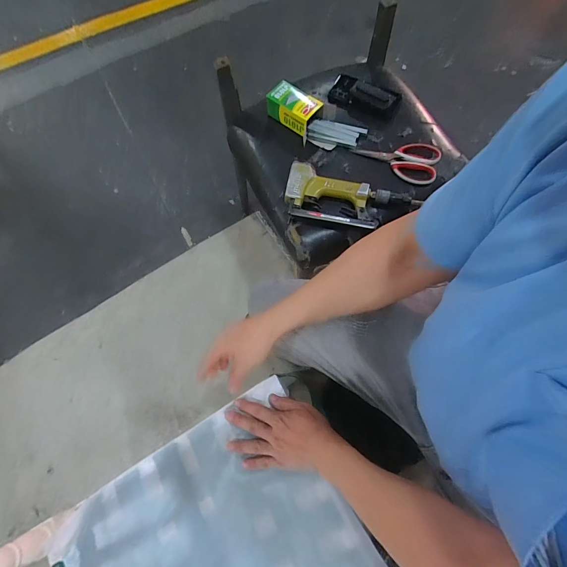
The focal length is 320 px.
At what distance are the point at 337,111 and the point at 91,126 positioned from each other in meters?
1.244

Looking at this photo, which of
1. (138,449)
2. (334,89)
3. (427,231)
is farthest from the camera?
(138,449)

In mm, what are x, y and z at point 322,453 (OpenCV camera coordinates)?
(57, 247, 461)

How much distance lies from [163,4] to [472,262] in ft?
7.195

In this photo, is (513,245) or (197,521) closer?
(513,245)

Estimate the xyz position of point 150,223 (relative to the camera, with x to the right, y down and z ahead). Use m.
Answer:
(-0.512, -0.232, 1.219)

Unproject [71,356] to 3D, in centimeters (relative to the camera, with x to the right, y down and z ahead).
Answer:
(-70.6, 24.1, 105.3)

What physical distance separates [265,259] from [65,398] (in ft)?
2.572

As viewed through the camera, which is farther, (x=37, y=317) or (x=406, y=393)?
(x=37, y=317)

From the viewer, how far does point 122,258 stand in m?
1.172

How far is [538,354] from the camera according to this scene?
0.224 meters

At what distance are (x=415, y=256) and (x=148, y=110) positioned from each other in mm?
1531

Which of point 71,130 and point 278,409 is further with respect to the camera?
point 71,130

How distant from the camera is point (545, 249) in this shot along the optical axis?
21.2cm

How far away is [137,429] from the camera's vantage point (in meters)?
0.991

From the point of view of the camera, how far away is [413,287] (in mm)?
417

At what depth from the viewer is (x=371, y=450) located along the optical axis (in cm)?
91.8

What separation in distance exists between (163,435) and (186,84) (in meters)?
1.546

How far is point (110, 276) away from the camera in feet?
3.841

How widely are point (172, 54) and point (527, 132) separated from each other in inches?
67.95

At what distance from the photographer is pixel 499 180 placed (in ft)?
0.821

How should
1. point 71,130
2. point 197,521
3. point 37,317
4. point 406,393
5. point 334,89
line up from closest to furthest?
point 406,393
point 197,521
point 334,89
point 37,317
point 71,130

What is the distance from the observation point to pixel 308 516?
513 mm
